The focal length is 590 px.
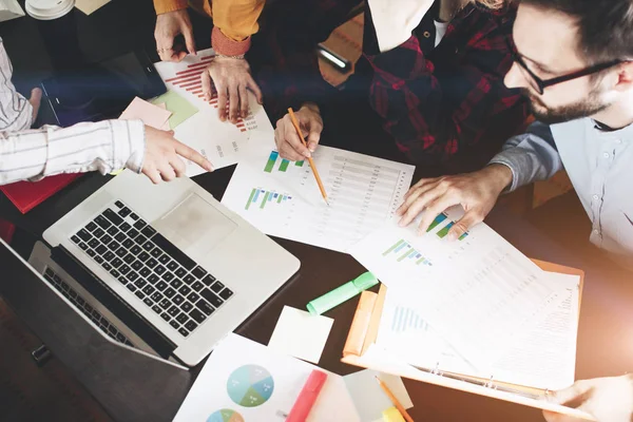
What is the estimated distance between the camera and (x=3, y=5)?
4.70ft

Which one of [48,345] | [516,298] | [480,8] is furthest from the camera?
[480,8]

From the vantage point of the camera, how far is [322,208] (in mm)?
1178

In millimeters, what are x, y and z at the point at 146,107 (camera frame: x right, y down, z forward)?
(-374, -228, 1298)

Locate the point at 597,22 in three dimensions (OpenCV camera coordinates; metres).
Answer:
(0.43, -0.29, 0.90)

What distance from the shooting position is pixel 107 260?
110 centimetres

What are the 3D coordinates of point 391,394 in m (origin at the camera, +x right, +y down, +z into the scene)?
(0.13, 0.31, 0.99)

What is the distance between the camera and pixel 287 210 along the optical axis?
1176 mm

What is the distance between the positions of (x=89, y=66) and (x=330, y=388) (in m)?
0.89

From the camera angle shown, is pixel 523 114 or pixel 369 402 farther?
pixel 523 114

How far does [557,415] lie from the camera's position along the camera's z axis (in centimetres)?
97

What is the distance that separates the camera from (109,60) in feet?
4.39

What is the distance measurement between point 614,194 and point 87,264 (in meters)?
1.06

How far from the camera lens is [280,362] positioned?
1023 millimetres

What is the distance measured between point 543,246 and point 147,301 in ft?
2.47

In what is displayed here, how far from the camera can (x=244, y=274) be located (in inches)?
43.0

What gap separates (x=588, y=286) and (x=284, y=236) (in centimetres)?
58

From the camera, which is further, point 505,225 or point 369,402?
point 505,225

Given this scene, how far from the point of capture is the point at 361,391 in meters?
1.00

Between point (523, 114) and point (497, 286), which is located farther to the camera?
point (523, 114)

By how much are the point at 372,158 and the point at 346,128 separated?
0.10 m

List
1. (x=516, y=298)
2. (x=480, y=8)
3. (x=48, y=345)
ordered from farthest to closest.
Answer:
(x=480, y=8) > (x=516, y=298) > (x=48, y=345)

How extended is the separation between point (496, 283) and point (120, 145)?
74cm
